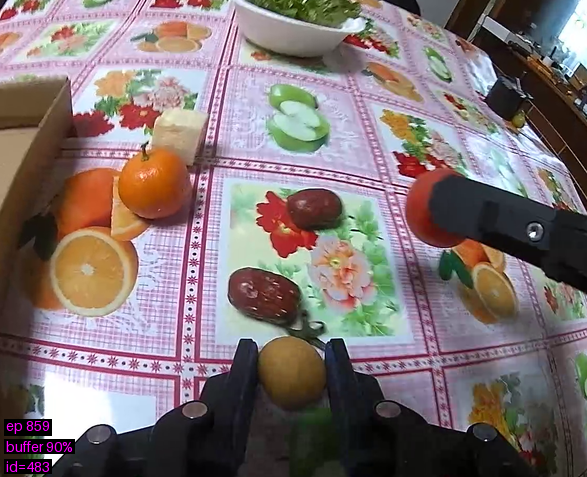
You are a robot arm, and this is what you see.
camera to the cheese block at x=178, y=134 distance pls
approx. 0.161 meters

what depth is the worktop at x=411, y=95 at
approx. 0.329 meters

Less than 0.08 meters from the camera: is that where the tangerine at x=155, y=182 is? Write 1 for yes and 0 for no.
0

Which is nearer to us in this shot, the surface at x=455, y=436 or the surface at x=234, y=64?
the surface at x=455, y=436

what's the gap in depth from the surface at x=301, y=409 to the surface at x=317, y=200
approx. 0.051 meters

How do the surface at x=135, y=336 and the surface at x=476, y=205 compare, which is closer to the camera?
the surface at x=476, y=205

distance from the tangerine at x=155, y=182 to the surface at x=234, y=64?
approx. 0.181 meters

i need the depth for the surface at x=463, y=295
approx. 0.184 meters

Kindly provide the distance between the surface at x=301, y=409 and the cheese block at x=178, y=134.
approx. 0.149 meters

